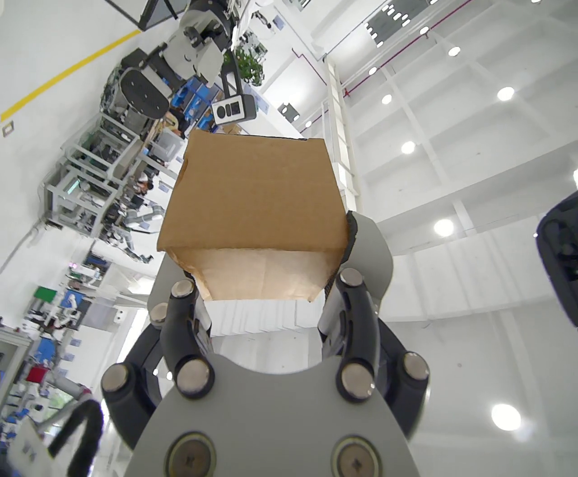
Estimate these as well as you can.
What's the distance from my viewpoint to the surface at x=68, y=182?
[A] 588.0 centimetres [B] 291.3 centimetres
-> [B]
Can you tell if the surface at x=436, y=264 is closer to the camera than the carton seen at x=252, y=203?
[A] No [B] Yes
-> [A]
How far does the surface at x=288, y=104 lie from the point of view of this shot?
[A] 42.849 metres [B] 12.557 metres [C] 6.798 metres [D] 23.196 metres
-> [C]
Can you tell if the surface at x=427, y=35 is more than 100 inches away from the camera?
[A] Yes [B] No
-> [A]
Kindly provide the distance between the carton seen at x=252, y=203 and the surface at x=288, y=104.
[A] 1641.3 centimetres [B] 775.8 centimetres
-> [B]
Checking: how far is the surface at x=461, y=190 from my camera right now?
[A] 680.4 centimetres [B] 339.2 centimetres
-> [B]
